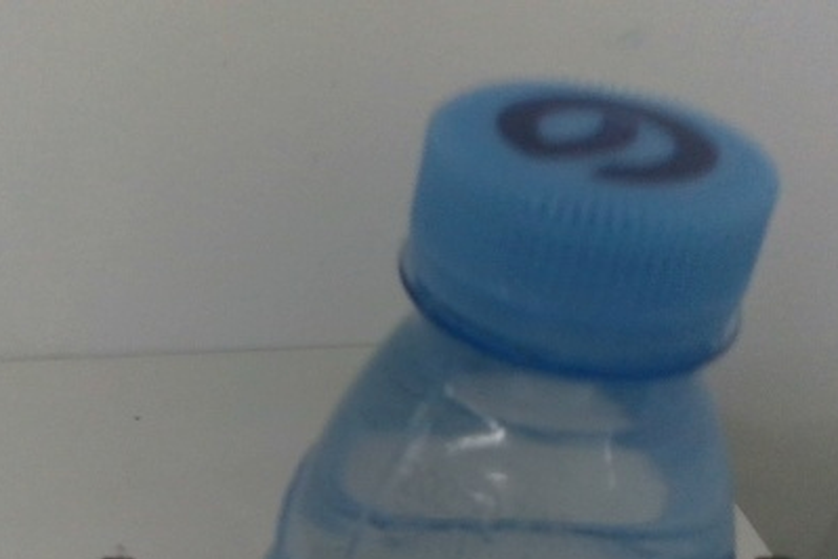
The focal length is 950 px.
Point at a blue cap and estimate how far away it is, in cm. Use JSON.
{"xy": [593, 198], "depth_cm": 33.3}
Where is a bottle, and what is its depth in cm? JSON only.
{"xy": [597, 282], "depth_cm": 35.6}
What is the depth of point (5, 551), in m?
0.25
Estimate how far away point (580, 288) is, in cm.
35.6
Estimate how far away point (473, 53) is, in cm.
29.1
